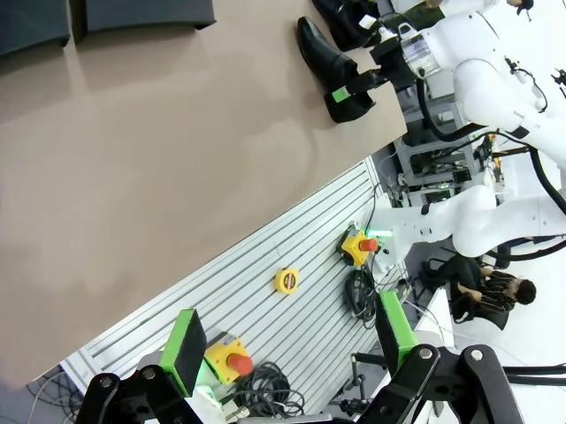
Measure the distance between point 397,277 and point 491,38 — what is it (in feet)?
2.986

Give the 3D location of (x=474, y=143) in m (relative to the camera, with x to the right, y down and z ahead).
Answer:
(1.518, -0.585, 2.193)

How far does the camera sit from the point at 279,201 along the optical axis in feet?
1.952

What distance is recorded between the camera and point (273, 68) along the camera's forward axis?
613 millimetres

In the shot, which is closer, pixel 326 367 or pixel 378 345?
pixel 326 367

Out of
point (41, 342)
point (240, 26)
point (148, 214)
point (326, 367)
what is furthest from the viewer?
point (326, 367)

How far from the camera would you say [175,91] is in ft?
1.521

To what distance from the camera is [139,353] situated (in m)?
0.520

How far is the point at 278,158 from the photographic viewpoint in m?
0.601

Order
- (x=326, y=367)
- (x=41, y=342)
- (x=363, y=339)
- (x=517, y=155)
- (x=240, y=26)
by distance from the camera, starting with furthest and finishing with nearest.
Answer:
(x=517, y=155) > (x=363, y=339) > (x=326, y=367) > (x=240, y=26) > (x=41, y=342)

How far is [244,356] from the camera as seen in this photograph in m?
0.576

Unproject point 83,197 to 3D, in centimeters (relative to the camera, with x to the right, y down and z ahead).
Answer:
(-25.9, -2.6, 36.3)

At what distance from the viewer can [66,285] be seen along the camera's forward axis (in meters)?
0.339

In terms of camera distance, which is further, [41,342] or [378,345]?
[378,345]

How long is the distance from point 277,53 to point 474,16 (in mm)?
404

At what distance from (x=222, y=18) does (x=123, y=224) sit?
42.3 centimetres

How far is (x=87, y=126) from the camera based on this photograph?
0.368 metres

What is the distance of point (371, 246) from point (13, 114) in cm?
84.6

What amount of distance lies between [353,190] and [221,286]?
1.758 feet

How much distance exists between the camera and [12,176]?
296 mm

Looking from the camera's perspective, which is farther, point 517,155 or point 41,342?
point 517,155

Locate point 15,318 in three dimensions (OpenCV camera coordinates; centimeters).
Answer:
(-32.9, 12.5, 28.4)

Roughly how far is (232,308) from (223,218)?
0.248 meters
